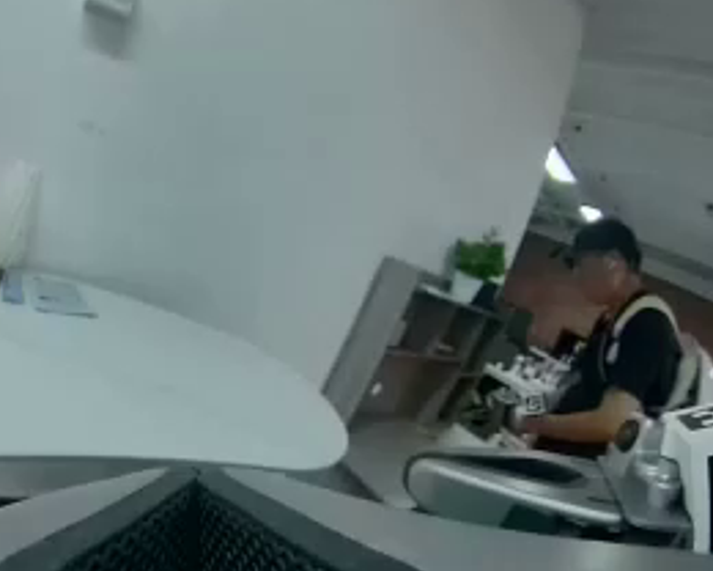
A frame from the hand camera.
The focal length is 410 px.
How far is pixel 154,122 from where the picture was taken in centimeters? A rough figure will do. 72 cm
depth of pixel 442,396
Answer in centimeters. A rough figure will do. 189 cm
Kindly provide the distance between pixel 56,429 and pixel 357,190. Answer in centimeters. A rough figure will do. 100 cm
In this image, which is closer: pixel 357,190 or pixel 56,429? Pixel 56,429
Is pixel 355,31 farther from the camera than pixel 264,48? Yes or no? Yes
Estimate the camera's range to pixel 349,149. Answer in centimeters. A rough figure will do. 112 cm
